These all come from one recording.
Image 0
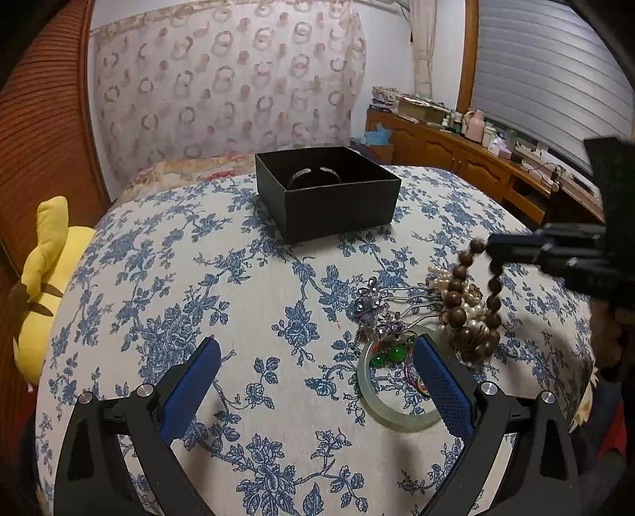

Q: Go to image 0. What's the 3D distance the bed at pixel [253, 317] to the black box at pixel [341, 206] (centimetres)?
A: About 12.9 centimeters
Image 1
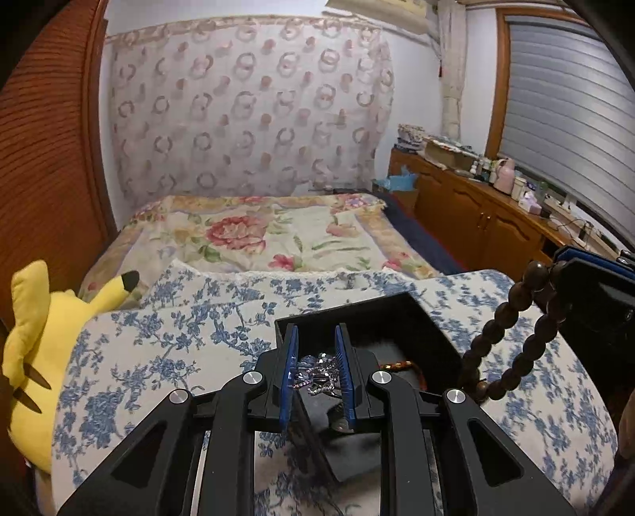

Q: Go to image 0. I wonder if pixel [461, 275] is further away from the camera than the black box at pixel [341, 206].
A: Nope
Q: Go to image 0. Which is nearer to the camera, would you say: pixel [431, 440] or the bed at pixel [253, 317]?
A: Pixel [431, 440]
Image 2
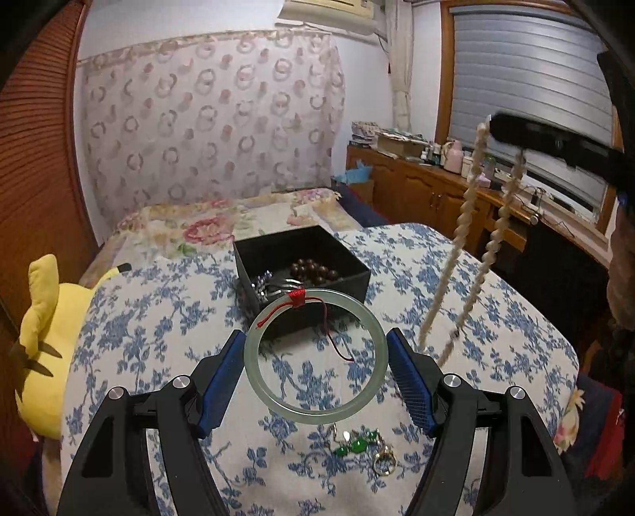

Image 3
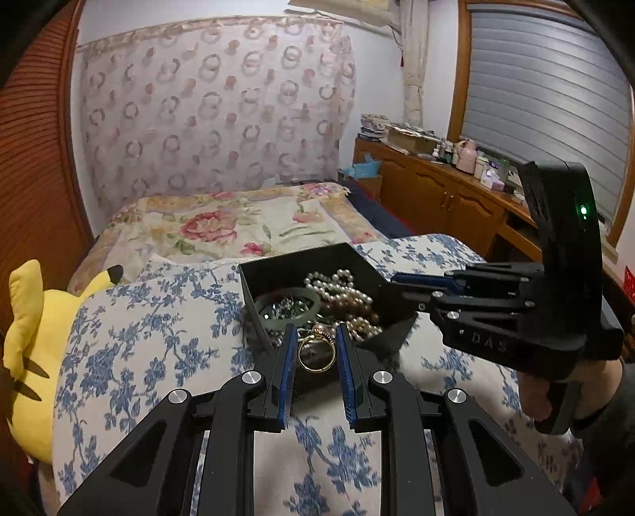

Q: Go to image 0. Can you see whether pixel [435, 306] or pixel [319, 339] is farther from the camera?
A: Pixel [435, 306]
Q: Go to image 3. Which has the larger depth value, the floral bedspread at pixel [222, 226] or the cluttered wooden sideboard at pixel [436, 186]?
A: The cluttered wooden sideboard
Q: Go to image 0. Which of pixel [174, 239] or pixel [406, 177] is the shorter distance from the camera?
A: Pixel [174, 239]
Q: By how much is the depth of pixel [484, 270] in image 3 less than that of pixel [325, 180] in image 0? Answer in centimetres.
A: 16.8 centimeters
